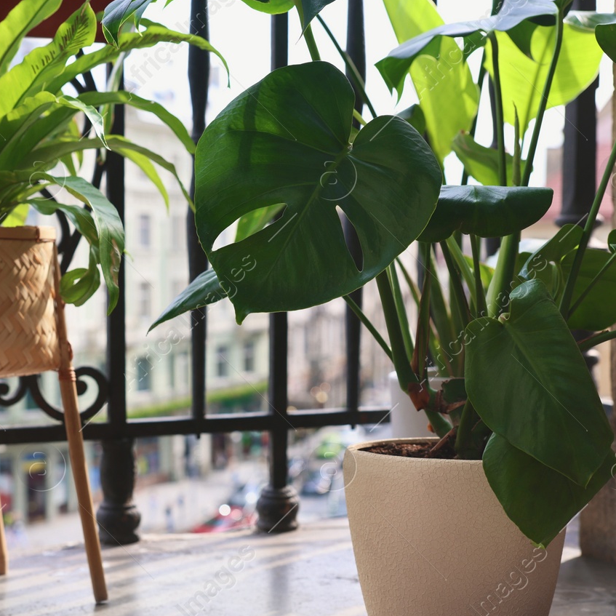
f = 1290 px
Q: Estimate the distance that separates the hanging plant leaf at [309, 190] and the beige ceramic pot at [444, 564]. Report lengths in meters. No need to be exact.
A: 0.4 m
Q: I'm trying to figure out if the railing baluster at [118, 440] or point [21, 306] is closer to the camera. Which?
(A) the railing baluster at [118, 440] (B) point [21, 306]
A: (B) point [21, 306]
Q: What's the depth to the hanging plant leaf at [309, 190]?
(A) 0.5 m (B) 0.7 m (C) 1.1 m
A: (C) 1.1 m
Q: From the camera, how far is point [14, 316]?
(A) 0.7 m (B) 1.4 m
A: (B) 1.4 m
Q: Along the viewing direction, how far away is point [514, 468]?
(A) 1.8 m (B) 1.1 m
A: (B) 1.1 m
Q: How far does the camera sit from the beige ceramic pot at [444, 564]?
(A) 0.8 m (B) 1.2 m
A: (B) 1.2 m
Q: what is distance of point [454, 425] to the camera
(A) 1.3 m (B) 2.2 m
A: (A) 1.3 m
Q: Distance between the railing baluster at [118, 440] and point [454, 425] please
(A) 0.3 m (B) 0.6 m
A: (B) 0.6 m
